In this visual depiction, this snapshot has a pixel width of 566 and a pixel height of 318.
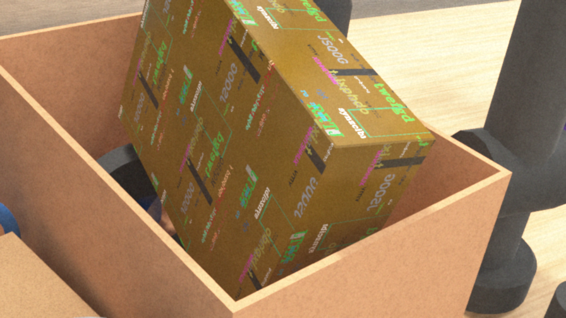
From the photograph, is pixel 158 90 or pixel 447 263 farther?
pixel 158 90

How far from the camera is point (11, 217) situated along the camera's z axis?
0.471m

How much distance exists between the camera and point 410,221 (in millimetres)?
354

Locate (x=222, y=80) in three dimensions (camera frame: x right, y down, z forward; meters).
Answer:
(-0.033, -0.044, 0.387)

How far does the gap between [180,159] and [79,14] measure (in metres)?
0.517

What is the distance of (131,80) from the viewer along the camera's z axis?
0.495m

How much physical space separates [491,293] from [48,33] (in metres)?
0.379

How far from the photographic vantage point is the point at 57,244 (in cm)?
44.5

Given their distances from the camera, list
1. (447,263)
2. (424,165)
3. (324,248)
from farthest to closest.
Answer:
(424,165) → (447,263) → (324,248)

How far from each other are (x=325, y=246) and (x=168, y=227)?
0.834ft

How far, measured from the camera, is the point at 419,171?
45.4 centimetres

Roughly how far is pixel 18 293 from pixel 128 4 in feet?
1.886

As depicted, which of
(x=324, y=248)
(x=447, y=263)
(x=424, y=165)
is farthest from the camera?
(x=424, y=165)

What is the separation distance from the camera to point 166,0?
43.9 centimetres

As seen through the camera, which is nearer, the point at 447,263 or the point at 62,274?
the point at 447,263

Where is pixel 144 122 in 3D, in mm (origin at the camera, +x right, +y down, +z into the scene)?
(-96, -25, 482)

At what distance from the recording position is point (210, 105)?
0.402 metres

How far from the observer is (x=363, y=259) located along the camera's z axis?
13.31 inches

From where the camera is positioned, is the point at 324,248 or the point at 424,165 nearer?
the point at 324,248

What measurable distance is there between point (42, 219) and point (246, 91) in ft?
0.586

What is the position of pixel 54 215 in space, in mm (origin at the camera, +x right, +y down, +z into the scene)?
(-142, 35, 434)

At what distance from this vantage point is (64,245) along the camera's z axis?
0.436 m

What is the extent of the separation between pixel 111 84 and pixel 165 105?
0.405 feet
